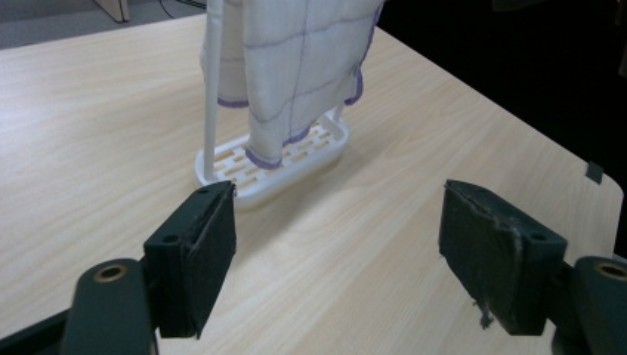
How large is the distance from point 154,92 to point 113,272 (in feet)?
1.068

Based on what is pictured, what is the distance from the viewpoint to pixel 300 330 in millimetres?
228

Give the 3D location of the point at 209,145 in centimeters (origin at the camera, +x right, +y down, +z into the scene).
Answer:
(-7.4, -2.3, 22.6)

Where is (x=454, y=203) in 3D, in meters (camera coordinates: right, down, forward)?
(0.041, 0.007, 0.092)

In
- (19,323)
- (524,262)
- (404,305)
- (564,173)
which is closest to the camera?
(524,262)

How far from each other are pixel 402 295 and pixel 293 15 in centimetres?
22.4

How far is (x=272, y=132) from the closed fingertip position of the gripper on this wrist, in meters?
0.112

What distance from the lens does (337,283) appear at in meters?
0.258

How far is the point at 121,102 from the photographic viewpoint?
32.1 centimetres

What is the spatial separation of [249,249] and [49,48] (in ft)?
1.044

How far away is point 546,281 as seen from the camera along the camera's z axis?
0.220 feet

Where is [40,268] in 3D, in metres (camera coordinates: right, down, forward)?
(-0.181, 0.060, 0.211)

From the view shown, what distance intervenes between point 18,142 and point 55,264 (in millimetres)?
123

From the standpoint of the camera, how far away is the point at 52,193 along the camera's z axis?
245 millimetres

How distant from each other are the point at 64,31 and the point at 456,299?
1.715 meters

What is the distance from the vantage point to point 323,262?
266 mm

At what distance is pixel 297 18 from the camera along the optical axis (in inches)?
6.88

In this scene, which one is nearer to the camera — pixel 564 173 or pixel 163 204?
pixel 163 204

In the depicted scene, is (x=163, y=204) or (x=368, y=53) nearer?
(x=163, y=204)

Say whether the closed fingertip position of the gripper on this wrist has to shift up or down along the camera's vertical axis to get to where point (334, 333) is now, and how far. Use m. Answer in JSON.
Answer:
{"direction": "down", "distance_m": 0.106}

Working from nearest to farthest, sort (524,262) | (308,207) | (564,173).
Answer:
(524,262) < (308,207) < (564,173)

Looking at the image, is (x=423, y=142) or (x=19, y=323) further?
(x=423, y=142)

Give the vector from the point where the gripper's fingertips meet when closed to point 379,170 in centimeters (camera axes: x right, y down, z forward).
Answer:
(6.2, -1.5, 23.9)

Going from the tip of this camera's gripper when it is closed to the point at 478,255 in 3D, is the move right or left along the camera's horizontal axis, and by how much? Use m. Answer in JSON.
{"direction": "right", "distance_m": 0.032}

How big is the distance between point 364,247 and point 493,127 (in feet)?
1.034

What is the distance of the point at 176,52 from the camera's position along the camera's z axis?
39.4 centimetres

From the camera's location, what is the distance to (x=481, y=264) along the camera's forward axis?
81 millimetres
